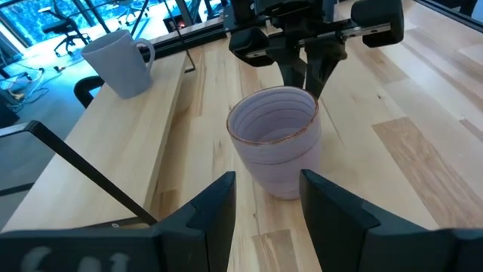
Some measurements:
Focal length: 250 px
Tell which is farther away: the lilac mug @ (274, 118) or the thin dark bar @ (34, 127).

The lilac mug

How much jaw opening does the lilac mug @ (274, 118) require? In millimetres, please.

78 millimetres

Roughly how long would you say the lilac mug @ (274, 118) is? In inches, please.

5 inches

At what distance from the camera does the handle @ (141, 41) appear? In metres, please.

0.42 metres

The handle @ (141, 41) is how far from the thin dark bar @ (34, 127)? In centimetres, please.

30 centimetres

